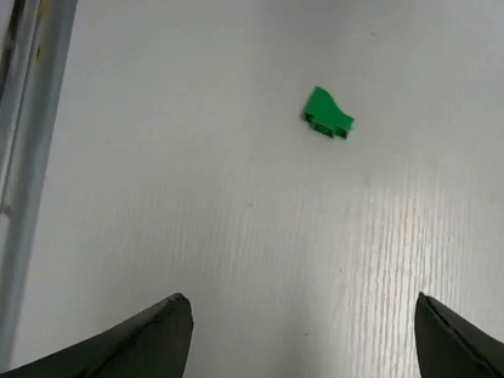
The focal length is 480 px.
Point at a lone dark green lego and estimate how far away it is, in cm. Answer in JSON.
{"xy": [327, 113], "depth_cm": 30.1}
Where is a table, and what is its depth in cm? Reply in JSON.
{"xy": [237, 356], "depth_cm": 29.5}
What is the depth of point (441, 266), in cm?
30.6
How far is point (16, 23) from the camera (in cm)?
31.9
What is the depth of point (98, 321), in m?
0.295
